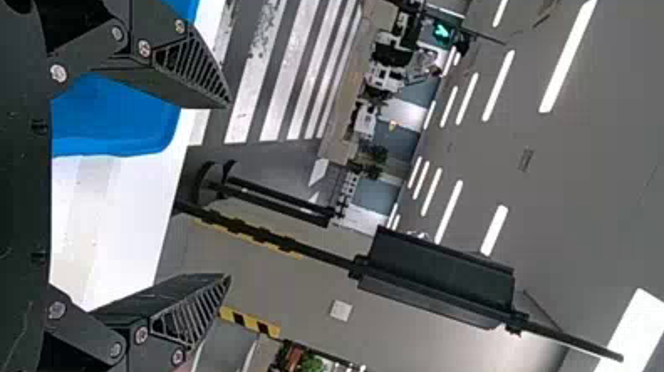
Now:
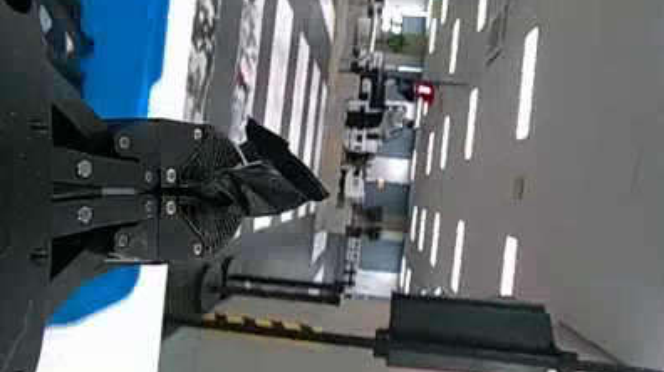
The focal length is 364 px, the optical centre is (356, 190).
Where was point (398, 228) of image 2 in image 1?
[398, 173]
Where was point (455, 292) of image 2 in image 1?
[437, 242]
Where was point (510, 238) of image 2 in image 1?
[502, 207]
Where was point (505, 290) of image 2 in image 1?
[484, 250]
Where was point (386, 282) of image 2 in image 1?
[374, 221]
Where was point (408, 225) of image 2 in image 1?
[408, 172]
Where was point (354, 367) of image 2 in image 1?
[327, 283]
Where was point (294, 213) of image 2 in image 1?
[301, 134]
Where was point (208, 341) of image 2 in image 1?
[200, 231]
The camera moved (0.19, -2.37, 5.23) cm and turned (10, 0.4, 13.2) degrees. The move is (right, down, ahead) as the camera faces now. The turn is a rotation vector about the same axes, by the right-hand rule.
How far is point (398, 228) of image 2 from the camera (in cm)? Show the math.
In image 1: (398, 173)
Lens distortion: small
Corrected for the turn = (398, 173) rotated by (-10, -0.4, -13.2) degrees = (398, 227)
Shift in y = 227 - 228 = -1 px, too small to triangulate
Estimated depth ≈ 1233.3 cm
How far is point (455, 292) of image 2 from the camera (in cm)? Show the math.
In image 1: (437, 242)
Lens distortion: small
Corrected for the turn = (437, 242) rotated by (-10, -0.4, -13.2) degrees = (455, 288)
Shift in y = 288 - 292 = -4 px, too small to triangulate
Estimated depth ≈ 627.7 cm
